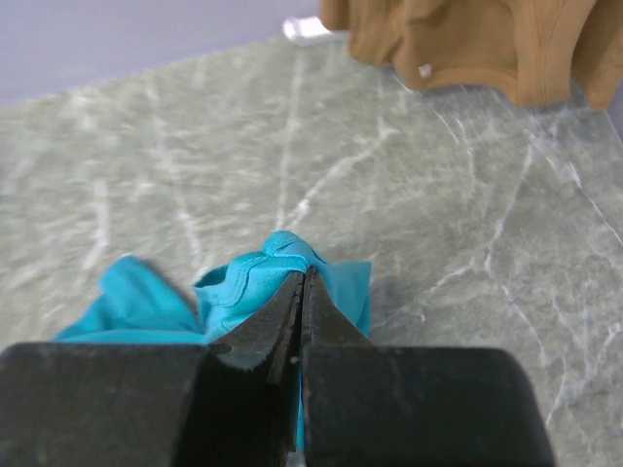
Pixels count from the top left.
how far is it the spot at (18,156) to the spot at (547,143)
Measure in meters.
0.714
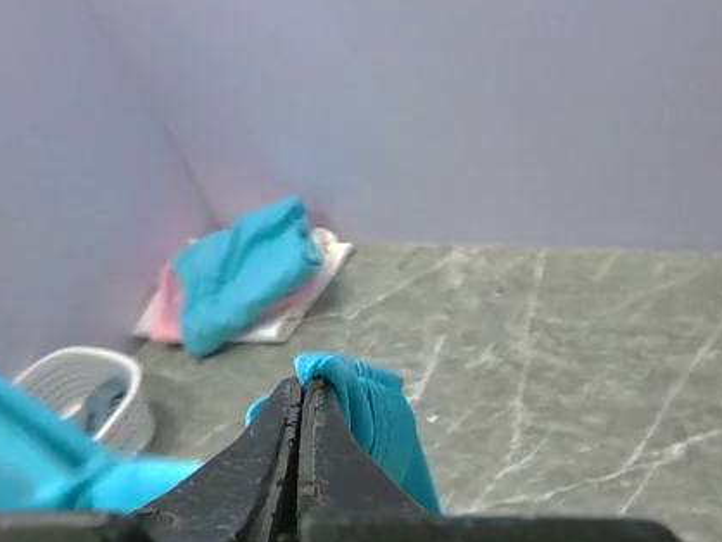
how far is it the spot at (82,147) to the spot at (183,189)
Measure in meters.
0.197
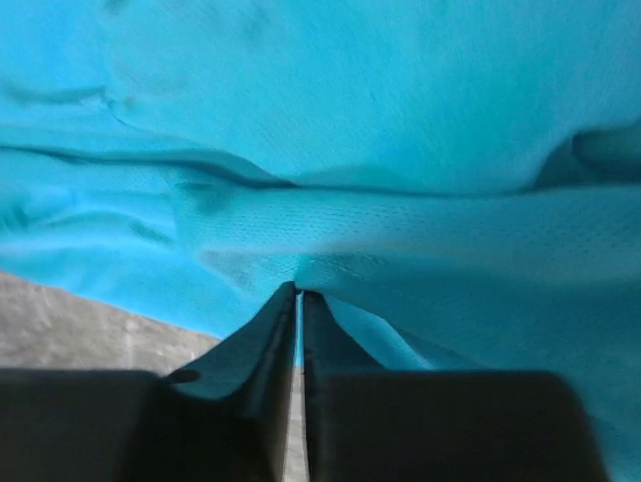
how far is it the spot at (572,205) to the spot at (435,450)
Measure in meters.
0.088
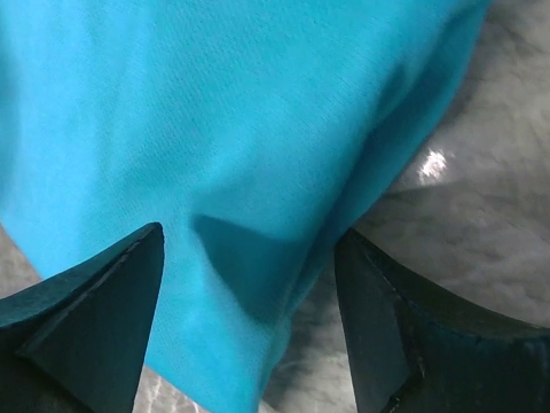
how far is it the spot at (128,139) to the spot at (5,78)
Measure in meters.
0.087
